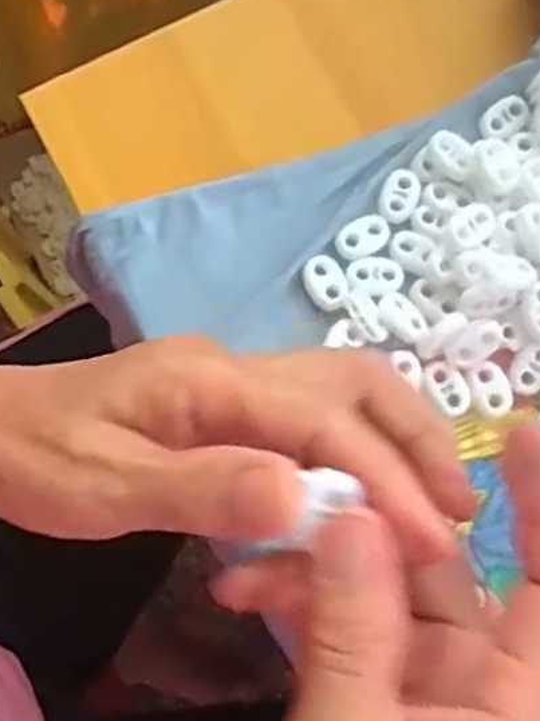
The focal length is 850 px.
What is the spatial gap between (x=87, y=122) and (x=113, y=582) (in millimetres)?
264

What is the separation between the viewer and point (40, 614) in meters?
0.49

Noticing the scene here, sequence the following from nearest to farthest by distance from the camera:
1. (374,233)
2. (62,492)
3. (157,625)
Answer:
(62,492)
(374,233)
(157,625)

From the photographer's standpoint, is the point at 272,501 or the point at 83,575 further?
the point at 83,575

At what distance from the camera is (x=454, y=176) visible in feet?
1.14

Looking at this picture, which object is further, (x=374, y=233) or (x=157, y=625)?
(x=157, y=625)

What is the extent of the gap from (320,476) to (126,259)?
0.542ft

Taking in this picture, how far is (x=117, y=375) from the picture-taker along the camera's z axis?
0.767ft

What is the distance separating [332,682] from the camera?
20.2 centimetres

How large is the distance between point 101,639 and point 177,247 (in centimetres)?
26.2

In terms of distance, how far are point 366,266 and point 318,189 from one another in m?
0.04

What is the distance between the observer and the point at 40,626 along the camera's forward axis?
1.595 feet

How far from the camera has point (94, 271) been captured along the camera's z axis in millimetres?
352

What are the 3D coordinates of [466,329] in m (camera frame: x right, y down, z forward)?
(0.074, -0.012, 0.326)

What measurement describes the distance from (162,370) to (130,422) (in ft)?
0.05

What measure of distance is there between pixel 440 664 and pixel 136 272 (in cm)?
19.7

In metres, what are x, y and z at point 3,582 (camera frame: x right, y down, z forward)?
(-0.152, 0.127, 0.481)

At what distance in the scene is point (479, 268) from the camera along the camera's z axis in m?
0.33

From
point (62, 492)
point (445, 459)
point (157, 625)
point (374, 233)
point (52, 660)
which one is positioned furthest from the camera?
point (157, 625)

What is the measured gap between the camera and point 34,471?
8.90 inches

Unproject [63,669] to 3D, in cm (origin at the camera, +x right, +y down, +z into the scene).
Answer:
(-12.0, 17.9, 48.7)

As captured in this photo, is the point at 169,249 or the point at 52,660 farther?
the point at 52,660

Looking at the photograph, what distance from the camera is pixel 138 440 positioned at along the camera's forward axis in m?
0.23
